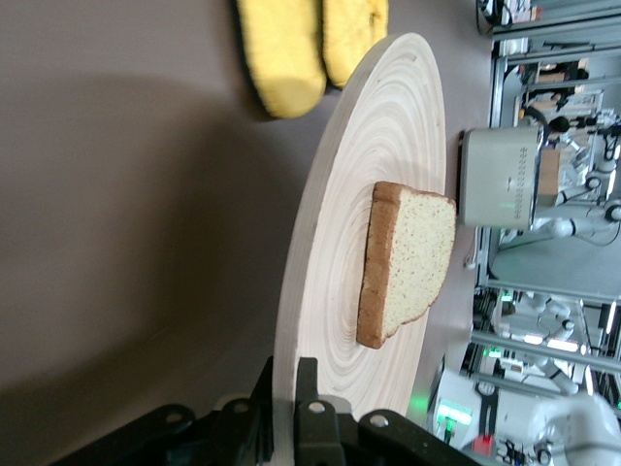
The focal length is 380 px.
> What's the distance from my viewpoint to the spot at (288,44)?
24.9 cm.
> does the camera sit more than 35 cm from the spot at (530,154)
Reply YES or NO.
YES.
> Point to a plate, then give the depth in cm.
(336,301), 21.6 cm
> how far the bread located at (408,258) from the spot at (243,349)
13.5 cm.
